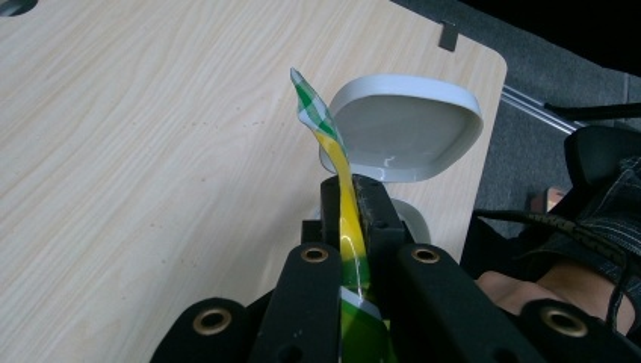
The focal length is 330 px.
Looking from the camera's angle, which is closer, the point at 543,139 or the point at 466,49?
the point at 466,49

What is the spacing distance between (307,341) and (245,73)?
335 mm

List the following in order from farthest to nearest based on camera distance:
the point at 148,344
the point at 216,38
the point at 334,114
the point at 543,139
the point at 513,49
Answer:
the point at 513,49 > the point at 543,139 > the point at 216,38 > the point at 148,344 > the point at 334,114

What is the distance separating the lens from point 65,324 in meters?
0.234

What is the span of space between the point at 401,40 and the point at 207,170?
280 millimetres

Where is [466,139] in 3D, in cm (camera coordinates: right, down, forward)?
(7.4, -2.1, 16.5)

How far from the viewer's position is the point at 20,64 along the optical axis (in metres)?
0.307

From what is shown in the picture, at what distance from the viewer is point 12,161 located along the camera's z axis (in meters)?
0.272

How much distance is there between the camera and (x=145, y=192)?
28.0 cm

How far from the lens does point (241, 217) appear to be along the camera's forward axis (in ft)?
0.937

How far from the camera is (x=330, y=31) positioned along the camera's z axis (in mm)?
389

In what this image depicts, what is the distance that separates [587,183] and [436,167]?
261 mm

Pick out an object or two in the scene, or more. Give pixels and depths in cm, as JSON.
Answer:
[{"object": "white lidded container", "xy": [404, 127], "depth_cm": 16.8}]

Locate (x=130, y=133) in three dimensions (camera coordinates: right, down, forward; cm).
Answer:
(-17.3, -4.4, 29.8)

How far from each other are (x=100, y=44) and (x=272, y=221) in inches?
10.03

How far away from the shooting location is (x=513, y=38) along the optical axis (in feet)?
4.600

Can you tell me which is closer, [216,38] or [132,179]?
[132,179]

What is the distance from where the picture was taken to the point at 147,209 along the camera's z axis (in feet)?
0.902
